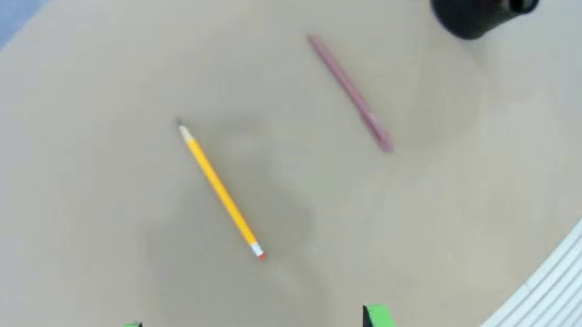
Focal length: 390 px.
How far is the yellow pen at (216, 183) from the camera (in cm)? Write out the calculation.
Actual span ≈ 16.0 cm
Edges: (178, 121), (263, 259)
Apparent span = √((263 − 178)² + (259 − 121)²) = 162 px
Distance = focal length × actual span ÷ apparent span = 390 × 16.0 ÷ 162 = 38.5 cm
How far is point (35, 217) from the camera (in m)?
0.384
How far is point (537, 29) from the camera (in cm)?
35.3
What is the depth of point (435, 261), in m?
0.391
